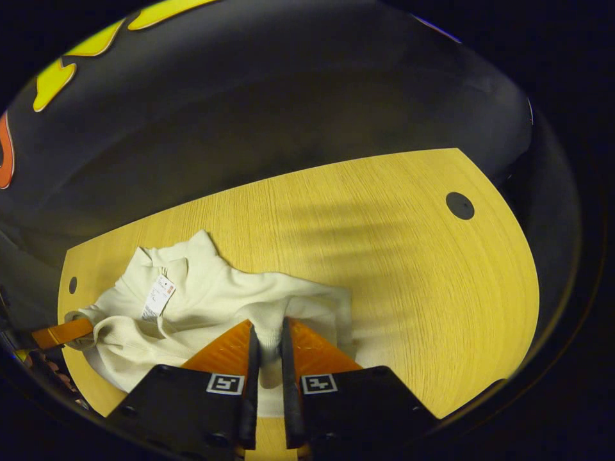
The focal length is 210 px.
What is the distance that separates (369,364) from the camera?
189 millimetres

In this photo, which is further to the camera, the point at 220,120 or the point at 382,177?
the point at 382,177

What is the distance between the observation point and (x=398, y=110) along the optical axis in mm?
235

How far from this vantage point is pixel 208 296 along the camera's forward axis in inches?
9.55

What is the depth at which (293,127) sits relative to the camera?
0.249 m

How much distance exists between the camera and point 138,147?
0.180 meters

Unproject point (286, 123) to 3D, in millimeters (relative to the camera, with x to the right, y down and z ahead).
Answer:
(-22, -163, 238)

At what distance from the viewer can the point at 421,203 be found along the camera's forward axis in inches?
12.72

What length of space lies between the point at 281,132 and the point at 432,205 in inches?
11.31

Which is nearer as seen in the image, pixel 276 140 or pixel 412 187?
pixel 276 140

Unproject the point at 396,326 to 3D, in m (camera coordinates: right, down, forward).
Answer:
(0.120, 0.134, 0.217)

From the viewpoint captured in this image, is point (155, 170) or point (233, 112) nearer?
point (233, 112)

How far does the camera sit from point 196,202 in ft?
1.180

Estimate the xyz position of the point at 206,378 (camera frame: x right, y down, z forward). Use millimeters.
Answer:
(-37, 69, 54)

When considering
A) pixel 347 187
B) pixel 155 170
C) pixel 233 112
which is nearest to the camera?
pixel 233 112

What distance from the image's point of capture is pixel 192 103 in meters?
0.160

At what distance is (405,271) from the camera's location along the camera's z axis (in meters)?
0.259

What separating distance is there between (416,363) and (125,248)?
577 mm

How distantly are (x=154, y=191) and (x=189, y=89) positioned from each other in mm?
226

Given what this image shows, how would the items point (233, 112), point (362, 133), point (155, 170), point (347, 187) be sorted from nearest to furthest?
point (233, 112)
point (155, 170)
point (362, 133)
point (347, 187)

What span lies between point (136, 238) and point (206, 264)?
8.68 inches

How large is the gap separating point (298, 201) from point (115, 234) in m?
0.450

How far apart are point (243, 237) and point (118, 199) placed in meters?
0.261
